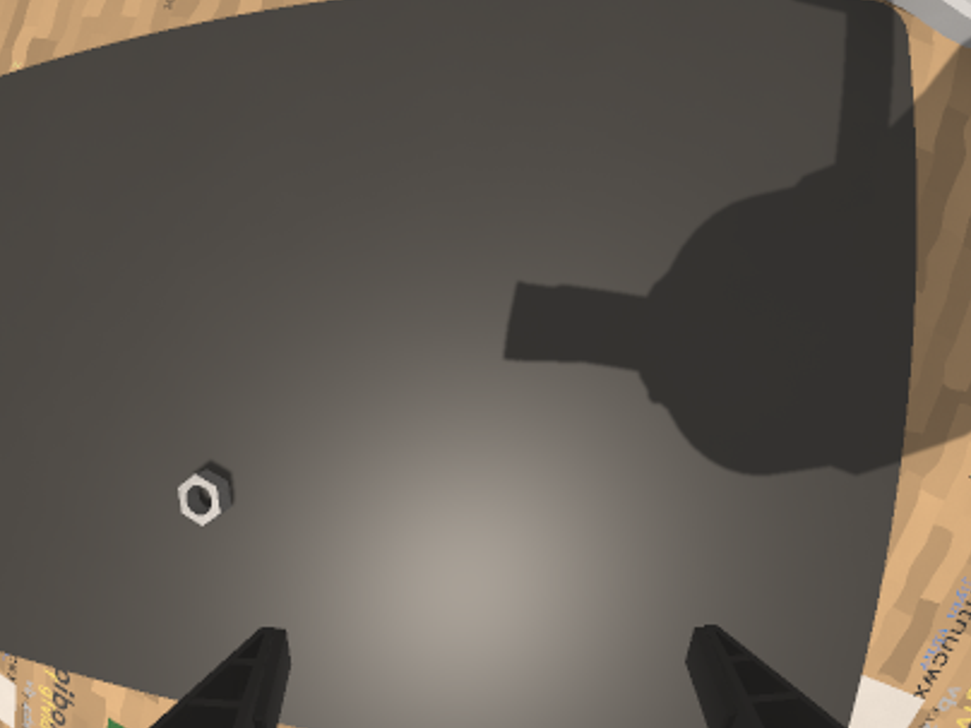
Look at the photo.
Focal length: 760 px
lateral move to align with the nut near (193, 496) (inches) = left 3.8
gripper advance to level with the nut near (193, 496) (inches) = 4.7
